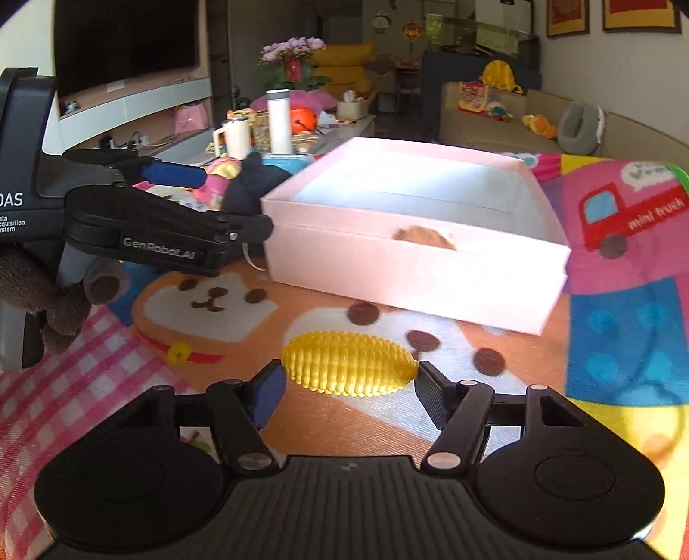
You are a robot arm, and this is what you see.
Please report the distance between the lens and the yellow ribbed corn toy @ (349, 364). Around 4.9 inches
How much further away from here is the surface at (556, 91) than the surface at (167, 516)? Around 62.2 inches
Along the viewing direction, how far away is the surface at (214, 415)? Around 2.8 inches
how far is it the surface at (167, 516) to the yellow ribbed corn toy @ (349, 364) Around 3.7 inches
Range to the surface at (261, 182)? Around 9.0 inches
Distance of the surface at (231, 323) from camera < 5 inches? (yes/no) No
